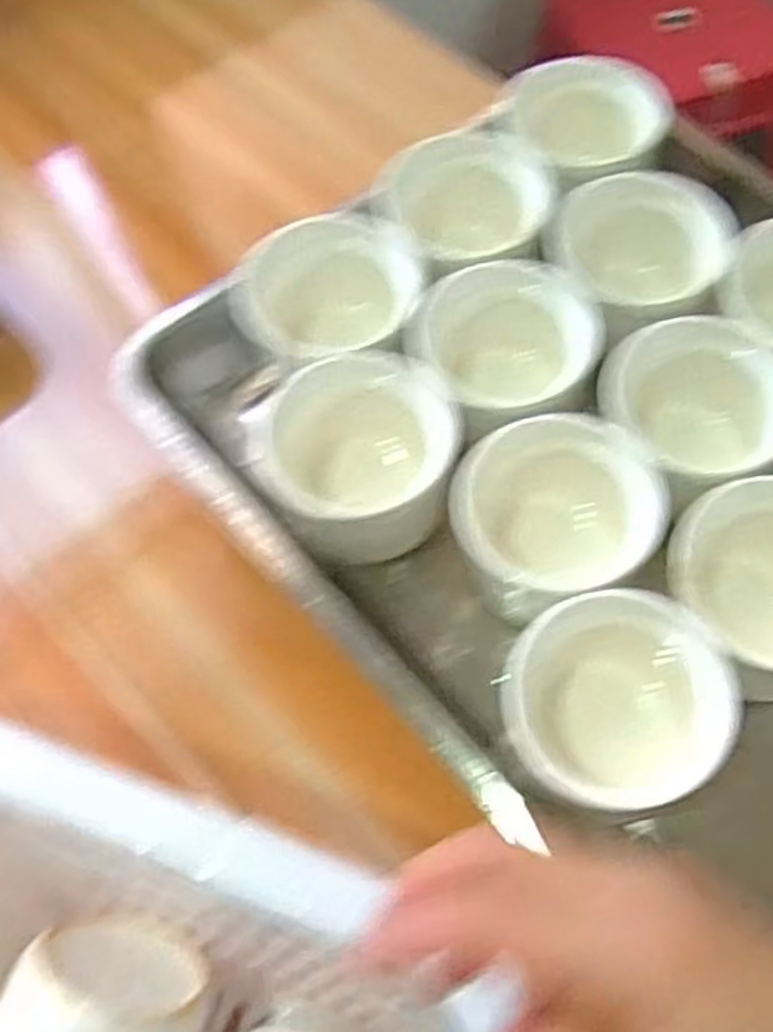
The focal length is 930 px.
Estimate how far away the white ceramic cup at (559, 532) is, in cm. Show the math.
Edges: (462, 554), (655, 464)
Actual span ≈ 11.1 cm
Span in the image = √((655 − 462)² + (554 − 464)²) = 213 px
Depth = focal length × actual span ÷ span in the image = 930 × 11.1 ÷ 213 = 48.5 cm
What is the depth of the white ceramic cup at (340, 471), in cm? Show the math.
Edges: (244, 449), (462, 449)
Actual span ≈ 11.7 cm
Span in the image = 462 − 244 = 218 px
Depth = focal length × actual span ÷ span in the image = 930 × 11.7 ÷ 218 = 49.9 cm
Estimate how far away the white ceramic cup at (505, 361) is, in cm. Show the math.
Edges: (405, 345), (605, 345)
Actual span ≈ 11.5 cm
Span in the image = 605 − 405 = 200 px
Depth = focal length × actual span ÷ span in the image = 930 × 11.5 ÷ 200 = 53.5 cm
